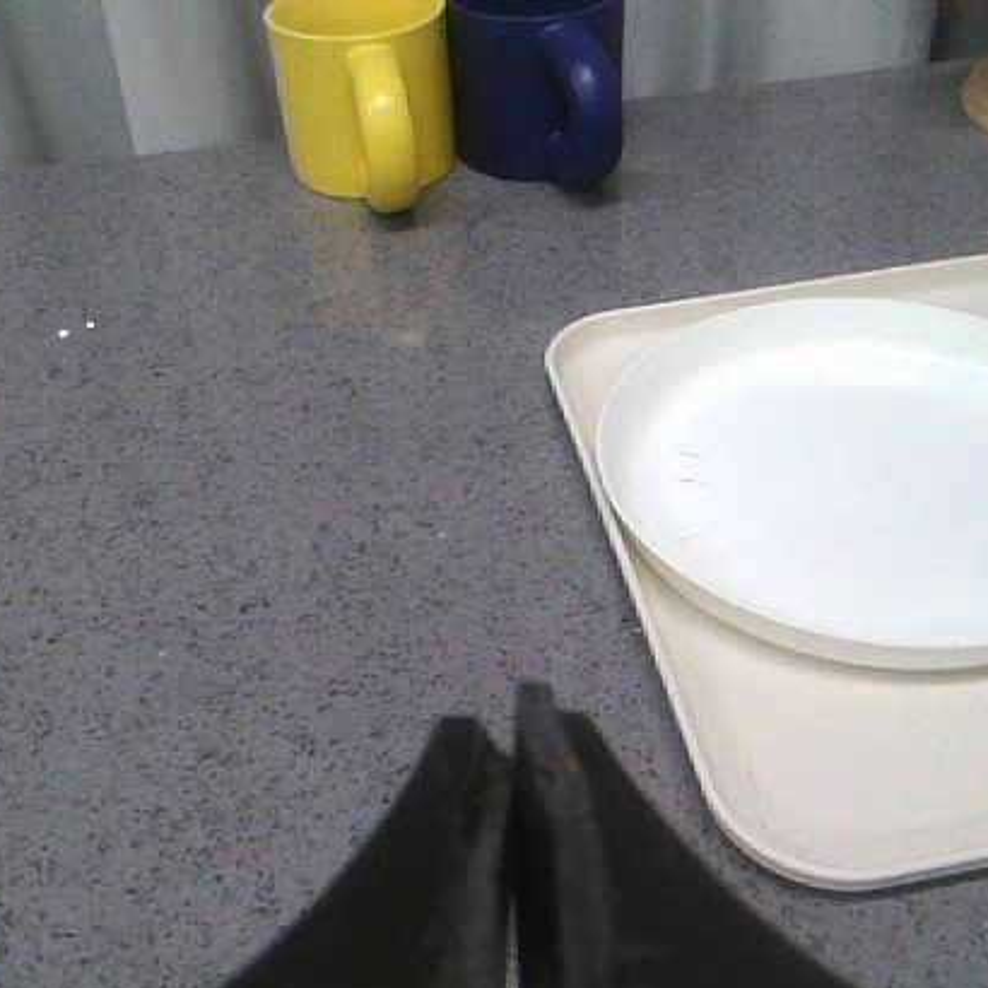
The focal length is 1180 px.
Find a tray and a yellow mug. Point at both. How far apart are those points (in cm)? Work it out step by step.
Tray: at (851, 777), depth ≈ 31.8 cm
Yellow mug: at (365, 85), depth ≈ 53.4 cm
Gap in the image plane ≈ 30.8 cm
Depth gap = 53.4 - 31.8 = 21.6 cm
Straight-line distance = √(gap in the image plane² + depth gap²) = √(30.8² + 21.6²) = 37.6 cm
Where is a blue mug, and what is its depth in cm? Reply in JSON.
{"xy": [536, 61], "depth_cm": 55.6}
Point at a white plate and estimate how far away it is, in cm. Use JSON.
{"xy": [883, 483], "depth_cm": 40.5}
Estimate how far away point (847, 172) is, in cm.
59.1
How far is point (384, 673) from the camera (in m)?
0.35
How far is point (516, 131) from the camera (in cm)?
58.5
